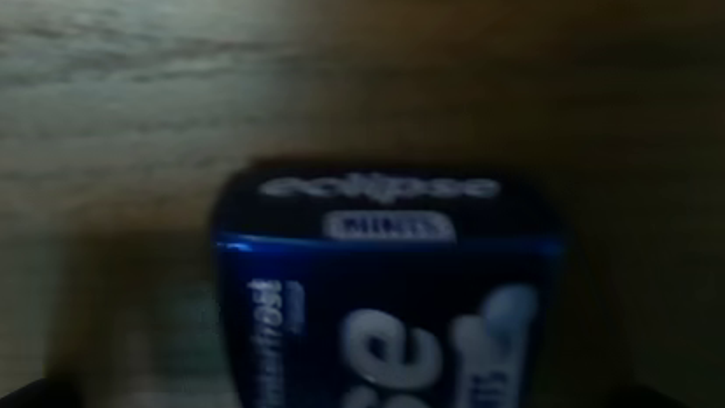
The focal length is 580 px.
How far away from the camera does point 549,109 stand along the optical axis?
0.08 metres

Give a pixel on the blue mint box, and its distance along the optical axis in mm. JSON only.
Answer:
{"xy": [386, 328], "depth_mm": 67}

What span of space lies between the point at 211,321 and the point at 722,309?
0.08m

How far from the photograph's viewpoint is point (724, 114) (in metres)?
0.08

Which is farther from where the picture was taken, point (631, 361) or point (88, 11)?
point (631, 361)

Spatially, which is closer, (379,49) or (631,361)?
(379,49)

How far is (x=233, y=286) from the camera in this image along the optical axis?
66 mm

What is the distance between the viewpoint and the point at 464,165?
80 mm

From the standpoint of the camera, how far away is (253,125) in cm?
7.5

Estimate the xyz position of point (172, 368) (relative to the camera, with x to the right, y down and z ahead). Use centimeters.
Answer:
(-3.0, 2.6, 9.0)

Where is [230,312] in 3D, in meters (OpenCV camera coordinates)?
(-0.016, 0.013, 0.068)

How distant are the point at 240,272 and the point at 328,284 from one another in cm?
1.0

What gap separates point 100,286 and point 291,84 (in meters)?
0.04

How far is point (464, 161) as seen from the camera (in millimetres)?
80

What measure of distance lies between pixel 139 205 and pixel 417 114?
0.132 feet

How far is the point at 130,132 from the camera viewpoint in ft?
0.24

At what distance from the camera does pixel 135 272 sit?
0.08 meters
